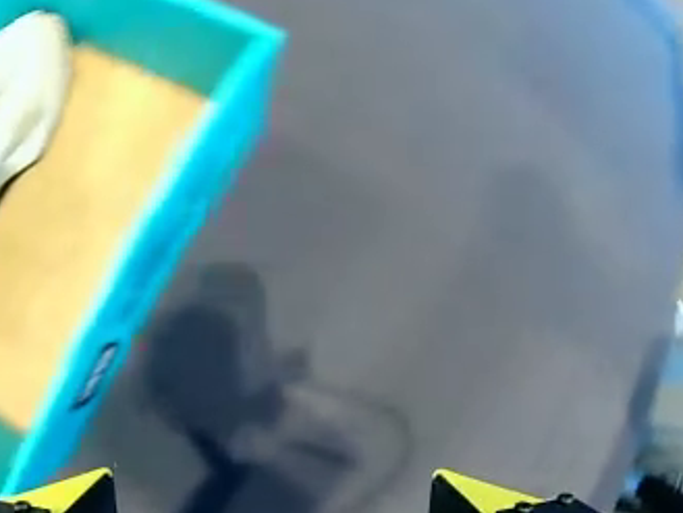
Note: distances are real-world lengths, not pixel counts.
> From the spot at (362, 327), how far is the spot at (138, 453)?
232 millimeters.
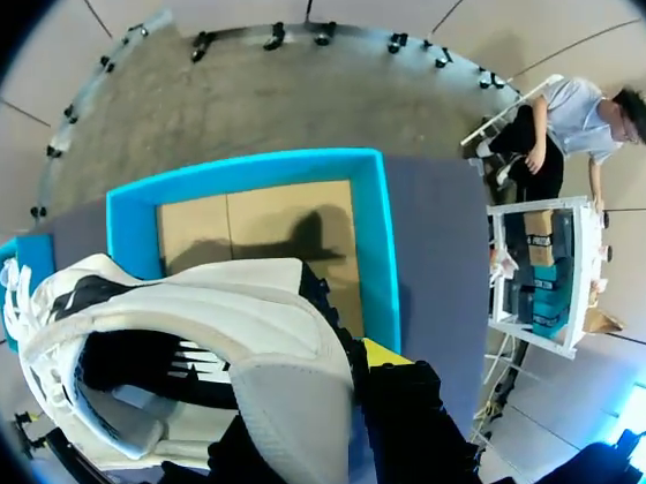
> From the spot at (460, 112), how far is the spot at (380, 309)?
1652 millimeters.
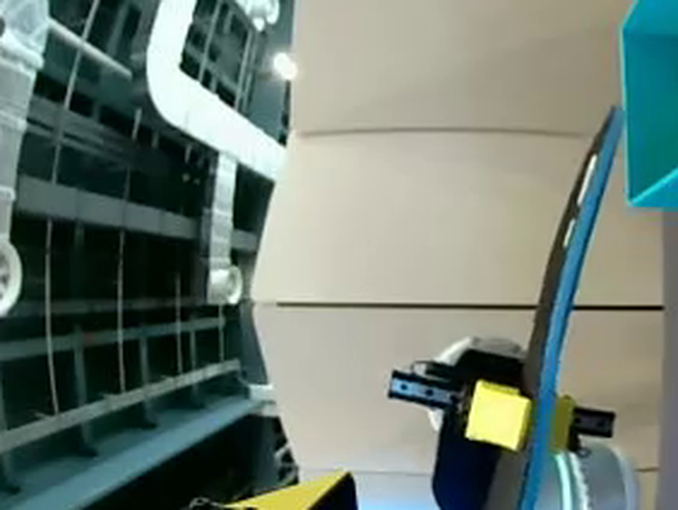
> From the spot at (534, 208), how far is the spot at (186, 253)?
5566 millimeters.
